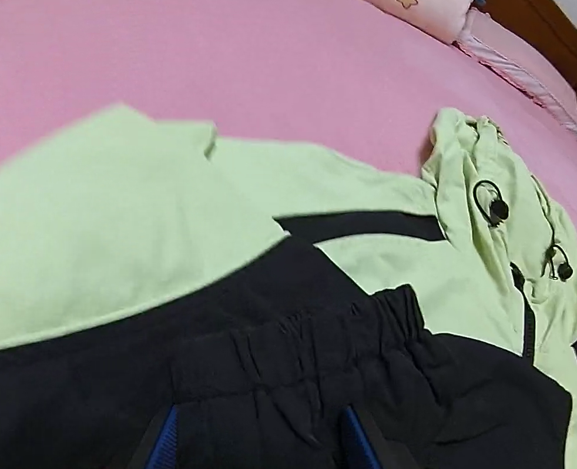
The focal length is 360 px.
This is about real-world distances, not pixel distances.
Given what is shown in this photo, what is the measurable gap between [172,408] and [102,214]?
0.10 meters

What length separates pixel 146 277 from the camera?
14.1 cm

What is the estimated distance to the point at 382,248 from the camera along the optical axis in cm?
20.8

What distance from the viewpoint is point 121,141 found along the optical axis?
0.612 ft

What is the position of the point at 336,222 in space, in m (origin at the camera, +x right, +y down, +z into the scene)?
(0.028, -0.007, 0.208)

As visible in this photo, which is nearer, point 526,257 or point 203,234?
point 203,234

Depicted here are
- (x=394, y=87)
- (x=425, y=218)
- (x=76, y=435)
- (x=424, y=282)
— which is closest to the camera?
(x=76, y=435)

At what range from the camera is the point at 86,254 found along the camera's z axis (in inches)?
5.34

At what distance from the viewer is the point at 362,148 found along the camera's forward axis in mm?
302

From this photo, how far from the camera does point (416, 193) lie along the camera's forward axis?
265 mm

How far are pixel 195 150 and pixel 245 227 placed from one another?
0.06 meters

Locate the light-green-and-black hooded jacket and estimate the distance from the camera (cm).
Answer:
(54,263), 12.8 cm

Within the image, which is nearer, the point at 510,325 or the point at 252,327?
the point at 252,327

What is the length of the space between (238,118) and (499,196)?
22.7 cm

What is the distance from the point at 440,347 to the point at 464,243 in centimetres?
12.8

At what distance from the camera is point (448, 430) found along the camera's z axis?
0.473ft

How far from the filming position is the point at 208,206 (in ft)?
0.58

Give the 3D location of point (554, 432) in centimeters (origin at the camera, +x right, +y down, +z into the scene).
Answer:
(18.3, 11.5, 16.2)
